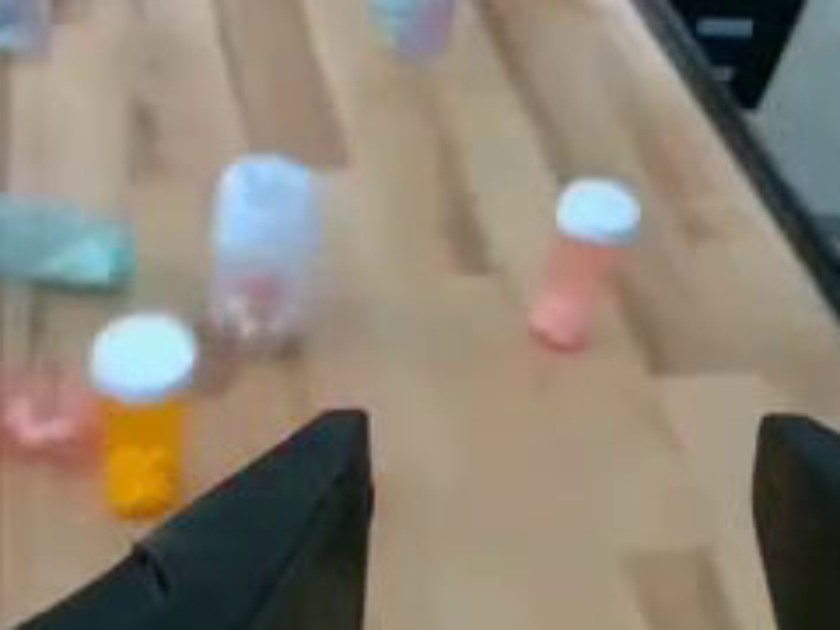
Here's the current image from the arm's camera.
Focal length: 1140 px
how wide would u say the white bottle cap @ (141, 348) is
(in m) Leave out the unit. 0.027
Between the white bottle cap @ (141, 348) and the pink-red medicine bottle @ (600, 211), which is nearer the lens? white bottle cap
